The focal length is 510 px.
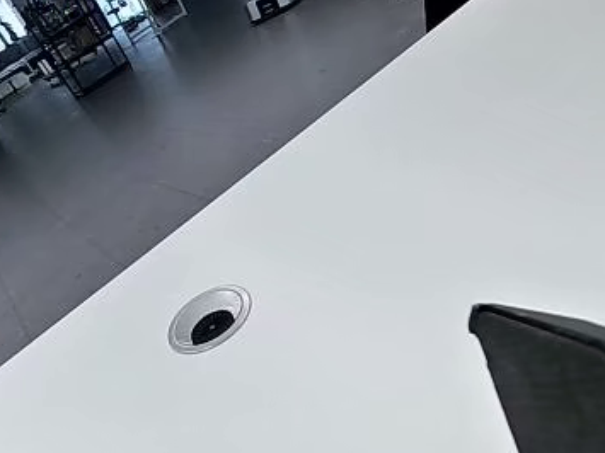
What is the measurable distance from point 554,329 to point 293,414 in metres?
0.194

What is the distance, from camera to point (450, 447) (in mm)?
205

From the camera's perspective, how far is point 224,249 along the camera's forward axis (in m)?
0.408

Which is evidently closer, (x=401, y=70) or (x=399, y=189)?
(x=399, y=189)

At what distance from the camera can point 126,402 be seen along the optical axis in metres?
0.301

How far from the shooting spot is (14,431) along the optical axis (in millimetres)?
320

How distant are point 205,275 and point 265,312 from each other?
0.275 ft

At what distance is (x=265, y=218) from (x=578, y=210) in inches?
8.56

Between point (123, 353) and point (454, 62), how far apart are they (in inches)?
15.06

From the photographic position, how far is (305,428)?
238 mm

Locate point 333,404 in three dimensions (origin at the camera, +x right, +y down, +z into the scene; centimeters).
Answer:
(1.5, 8.7, 24.4)

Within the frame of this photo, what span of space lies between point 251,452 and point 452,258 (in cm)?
15.4

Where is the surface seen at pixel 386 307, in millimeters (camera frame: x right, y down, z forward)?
(46, 45, 286)

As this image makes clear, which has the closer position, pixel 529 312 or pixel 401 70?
pixel 529 312

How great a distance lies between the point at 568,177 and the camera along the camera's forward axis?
0.313 meters

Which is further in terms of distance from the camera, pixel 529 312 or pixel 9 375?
pixel 9 375

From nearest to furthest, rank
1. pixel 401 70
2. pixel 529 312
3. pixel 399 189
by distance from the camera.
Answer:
pixel 529 312, pixel 399 189, pixel 401 70

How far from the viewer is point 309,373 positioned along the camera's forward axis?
266 millimetres

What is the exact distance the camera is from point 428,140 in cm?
41.1

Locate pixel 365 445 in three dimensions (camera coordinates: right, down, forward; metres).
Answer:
(0.028, 0.097, 0.220)

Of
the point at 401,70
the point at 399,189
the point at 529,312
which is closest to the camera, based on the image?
the point at 529,312

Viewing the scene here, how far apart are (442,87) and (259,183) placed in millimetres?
173

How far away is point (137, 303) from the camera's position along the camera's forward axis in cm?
39.0
